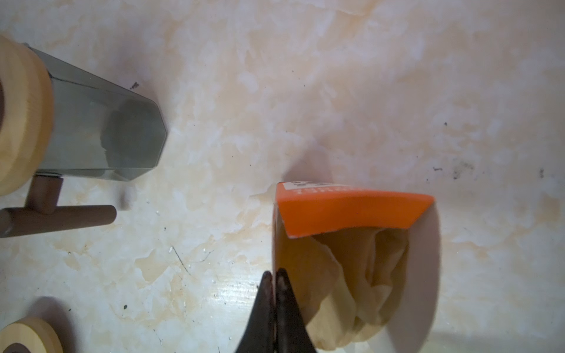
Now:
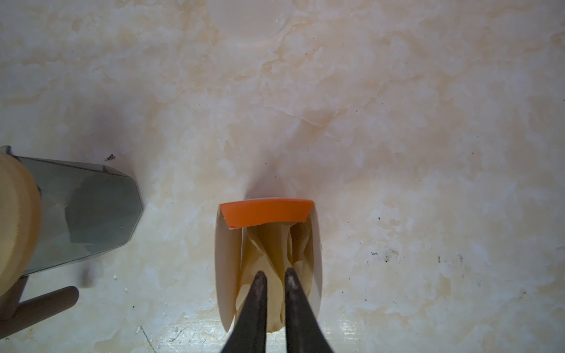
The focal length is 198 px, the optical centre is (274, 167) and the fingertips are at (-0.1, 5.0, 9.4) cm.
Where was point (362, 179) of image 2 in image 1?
[421, 75]
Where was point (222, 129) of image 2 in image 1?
[242, 38]
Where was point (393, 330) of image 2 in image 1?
[463, 263]
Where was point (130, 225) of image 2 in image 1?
[157, 150]
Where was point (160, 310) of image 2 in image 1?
[189, 232]
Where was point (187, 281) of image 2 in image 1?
[212, 204]
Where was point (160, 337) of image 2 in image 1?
[190, 257]
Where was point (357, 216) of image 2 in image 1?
[413, 123]
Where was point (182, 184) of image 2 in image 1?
[203, 104]
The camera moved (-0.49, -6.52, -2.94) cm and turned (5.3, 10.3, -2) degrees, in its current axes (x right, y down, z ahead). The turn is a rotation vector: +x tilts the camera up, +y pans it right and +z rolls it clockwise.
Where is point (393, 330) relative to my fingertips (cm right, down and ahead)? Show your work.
Same point in image 1: (463, 263)
Lens distortion: small, but non-square pixels can throw off triangulation
Depth ≈ 20.1 cm
Right of the camera ≈ 12.2 cm
Down from the camera ≈ 15.5 cm
Offset = (right, down, depth) − fingertips = (12.2, 15.5, 20.1) − (-0.1, 5.0, 9.4) = (12.3, 10.5, 10.7) cm
Would closing now pinch that exact spot? no
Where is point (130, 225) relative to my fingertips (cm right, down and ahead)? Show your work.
Same point in image 1: (157, 150)
Lens distortion: small
Without the rotation = (157, 150) rotated by (-5.3, -10.3, 2) degrees = (104, 162)
Parallax in y = 162 − 225 = -63 px
Pixels from centre = 162 − 167 = -5 px
Depth = (focal length × move down − pixels from centre × move ahead) / parallax = (198 × (-6.52) − (-5) × (-2.94)) / (-63) = (-1290.96 − 14.7) / (-63) = -1305.66 / (-63) = 20.7 cm
Right of the camera ≈ -15.1 cm
Down from the camera ≈ 5.7 cm
Offset = (right, down, depth) − fingertips = (-15.1, 5.7, 20.7) − (-0.1, 5.0, 9.4) = (-15.0, 0.7, 11.3) cm
Would closing now pinch that exact spot? no
